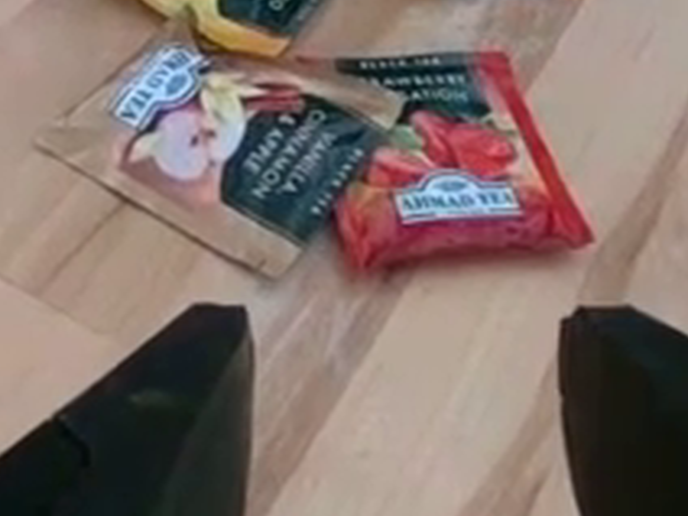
how far between the surface at [235, 316] and the surface at [488, 1]
A. 25 cm B. 18 cm C. 12 cm D. 9 cm
A. 25 cm
If I drew a straight line from the surface at [300, 98] to the surface at [89, 14], how long would it be?
A. 31 cm B. 8 cm C. 64 cm D. 15 cm
B. 8 cm
Which of the surface at [235, 316] and the surface at [280, 134] is the camera farther from?
A. the surface at [235, 316] B. the surface at [280, 134]
B. the surface at [280, 134]
Depth estimate for the surface at [355, 37], please.
A. 12 cm B. 7 cm C. 31 cm D. 19 cm
C. 31 cm
What is the Euclidean distance between the surface at [280, 134] and the surface at [485, 238]?
A. 24 cm B. 12 cm C. 6 cm D. 47 cm
C. 6 cm
Which object, the surface at [488, 1] or the surface at [485, 238], has more distance to the camera?
A. the surface at [488, 1] B. the surface at [485, 238]
A. the surface at [488, 1]
what is distance of the surface at [89, 14] to the camera
A. 51 cm B. 84 cm C. 19 cm D. 31 cm
D. 31 cm
